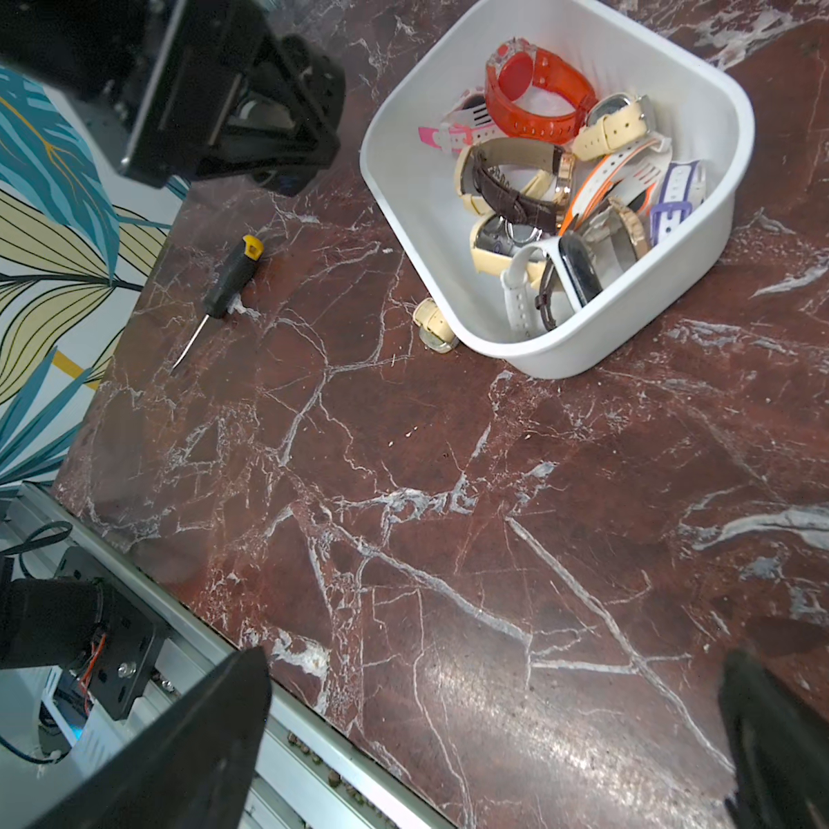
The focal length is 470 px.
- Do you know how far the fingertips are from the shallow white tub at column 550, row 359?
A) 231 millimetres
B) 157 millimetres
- B)
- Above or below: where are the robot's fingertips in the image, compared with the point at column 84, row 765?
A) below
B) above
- B)
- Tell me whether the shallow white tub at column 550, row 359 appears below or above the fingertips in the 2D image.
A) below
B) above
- B)
